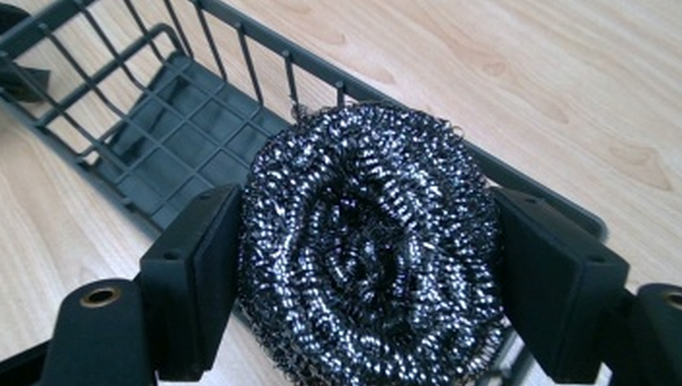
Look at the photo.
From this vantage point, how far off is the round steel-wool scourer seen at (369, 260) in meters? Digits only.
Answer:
0.087
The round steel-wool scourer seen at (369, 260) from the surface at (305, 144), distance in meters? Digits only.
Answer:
0.028
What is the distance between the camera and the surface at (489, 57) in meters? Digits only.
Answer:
0.294
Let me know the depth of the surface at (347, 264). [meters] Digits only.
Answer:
0.087
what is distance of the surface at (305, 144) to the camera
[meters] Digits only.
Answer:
0.089
